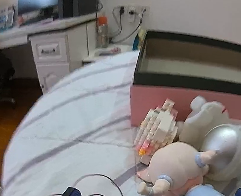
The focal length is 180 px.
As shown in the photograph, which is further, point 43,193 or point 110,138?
point 110,138

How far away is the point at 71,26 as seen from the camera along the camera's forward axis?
106.1 cm

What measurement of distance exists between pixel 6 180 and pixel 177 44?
1.206 ft

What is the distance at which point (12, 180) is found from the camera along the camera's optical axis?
0.133 m

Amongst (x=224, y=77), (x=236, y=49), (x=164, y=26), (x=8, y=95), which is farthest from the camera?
(x=8, y=95)

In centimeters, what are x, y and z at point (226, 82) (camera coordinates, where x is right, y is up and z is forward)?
(9.9, 1.9, 15.6)

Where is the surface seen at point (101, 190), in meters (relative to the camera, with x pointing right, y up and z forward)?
(-0.016, -0.066, 0.123)

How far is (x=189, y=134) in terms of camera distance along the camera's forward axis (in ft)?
0.451

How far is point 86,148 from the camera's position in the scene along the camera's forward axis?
161 mm

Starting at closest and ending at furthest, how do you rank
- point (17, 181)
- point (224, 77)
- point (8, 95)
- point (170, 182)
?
1. point (170, 182)
2. point (17, 181)
3. point (224, 77)
4. point (8, 95)

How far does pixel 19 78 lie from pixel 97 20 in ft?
4.329

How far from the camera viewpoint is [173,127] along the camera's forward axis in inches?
5.32

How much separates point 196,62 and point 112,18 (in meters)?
1.229

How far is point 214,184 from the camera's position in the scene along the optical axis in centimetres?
11.8

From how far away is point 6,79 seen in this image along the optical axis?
1482 mm

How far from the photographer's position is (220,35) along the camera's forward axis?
1.216m

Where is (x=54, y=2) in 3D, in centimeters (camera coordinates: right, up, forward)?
(-56.9, 79.7, 130.6)

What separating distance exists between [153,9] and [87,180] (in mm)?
1408

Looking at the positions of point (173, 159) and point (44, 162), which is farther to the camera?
point (44, 162)

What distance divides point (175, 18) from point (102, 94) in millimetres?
1269

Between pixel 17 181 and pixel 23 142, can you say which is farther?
pixel 23 142

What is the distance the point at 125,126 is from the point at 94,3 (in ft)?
4.511

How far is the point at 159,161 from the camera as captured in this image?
11.4 centimetres
